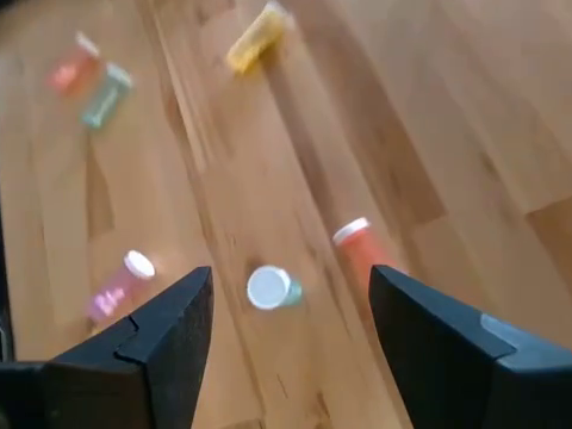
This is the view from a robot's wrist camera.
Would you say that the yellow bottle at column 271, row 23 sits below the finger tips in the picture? No.
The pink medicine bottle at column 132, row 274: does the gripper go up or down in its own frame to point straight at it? Go down.
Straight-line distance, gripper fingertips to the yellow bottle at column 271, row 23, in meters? The gap is 0.305 m.
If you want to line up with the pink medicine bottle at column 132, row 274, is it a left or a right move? Left, that's it.
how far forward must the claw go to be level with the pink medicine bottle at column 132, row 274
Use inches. About 7.9 in, forward only.
